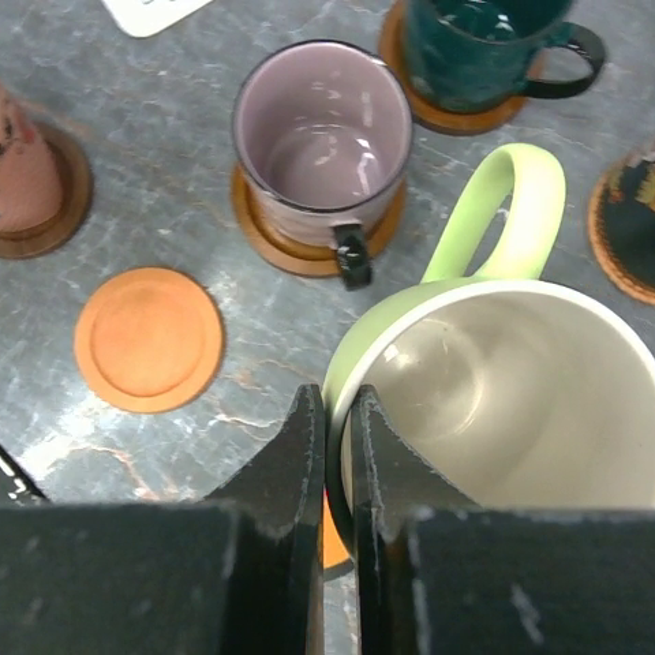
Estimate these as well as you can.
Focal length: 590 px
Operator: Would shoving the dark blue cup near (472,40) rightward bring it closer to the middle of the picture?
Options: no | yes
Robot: no
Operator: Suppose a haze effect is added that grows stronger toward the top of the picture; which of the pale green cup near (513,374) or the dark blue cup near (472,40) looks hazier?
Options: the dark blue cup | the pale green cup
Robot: the dark blue cup
